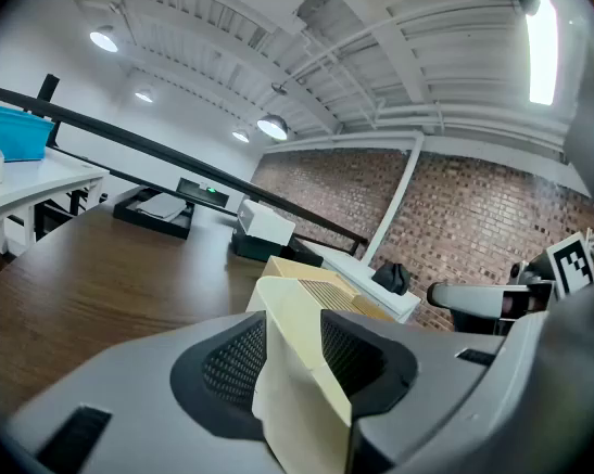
What's the z-distance of the point at (x=341, y=167) from the camera? Answer in cm.
Answer:
Looks like 279 cm.
What's the z-distance of the point at (x=337, y=164) from the camera? Answer in cm.
Answer:
Looks like 288 cm.
What's the z-distance of the point at (x=169, y=281) from the camera? Answer in cm.
Answer:
Looks like 26 cm.
What's the z-distance of the point at (x=158, y=304) from the camera? Answer in cm.
Answer:
Looks like 20 cm.
What's the z-distance of the point at (x=425, y=190) from the camera? Answer in cm.
Answer:
Looks like 160 cm.
What's the z-distance of the point at (x=281, y=281) from the camera? Answer in cm.
Answer:
Looks like 18 cm.
Between the point at (x=349, y=183) and the point at (x=425, y=190), what's the distance? Answer in cm.
Answer:
Just about 122 cm.
How far is the point at (x=349, y=183) from me, looking through this camera? Answer in cm.
Answer:
257 cm or so.
